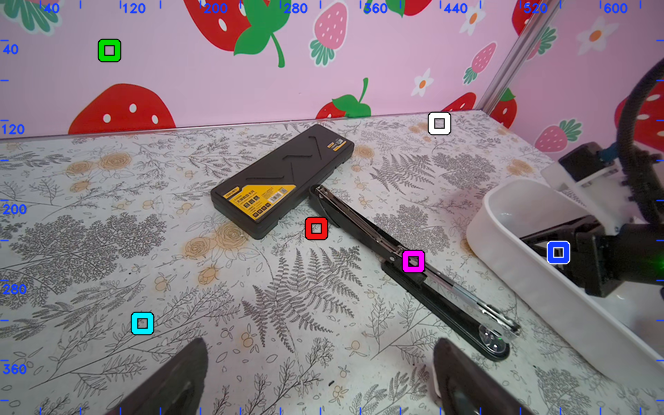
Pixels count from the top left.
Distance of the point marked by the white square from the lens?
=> 590 millimeters
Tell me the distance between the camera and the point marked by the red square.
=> 323 millimeters
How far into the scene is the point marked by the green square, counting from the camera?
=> 343 millimeters
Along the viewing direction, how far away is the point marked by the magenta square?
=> 278 millimeters
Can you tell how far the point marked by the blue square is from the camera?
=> 275 millimeters
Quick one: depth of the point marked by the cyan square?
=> 222 millimeters
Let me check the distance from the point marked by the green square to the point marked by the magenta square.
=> 512 millimeters
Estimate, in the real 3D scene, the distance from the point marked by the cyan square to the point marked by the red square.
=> 208 millimeters
